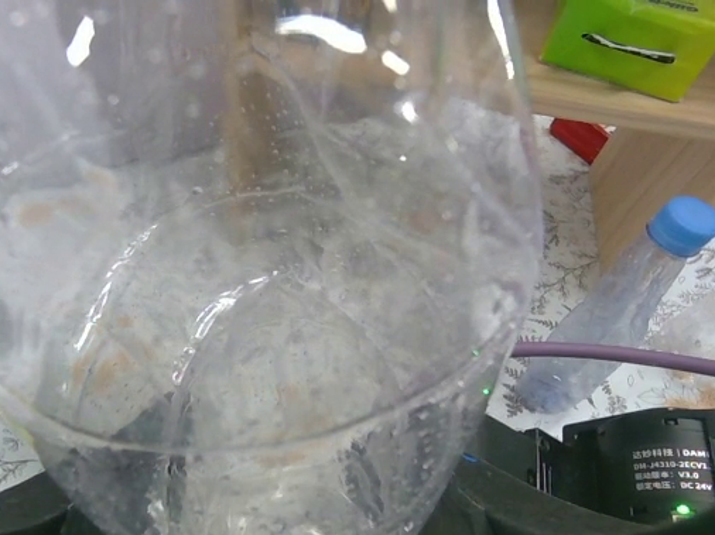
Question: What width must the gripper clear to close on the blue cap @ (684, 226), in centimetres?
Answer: Approx. 3.4 centimetres

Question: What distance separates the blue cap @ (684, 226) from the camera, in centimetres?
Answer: Approx. 31.3 centimetres

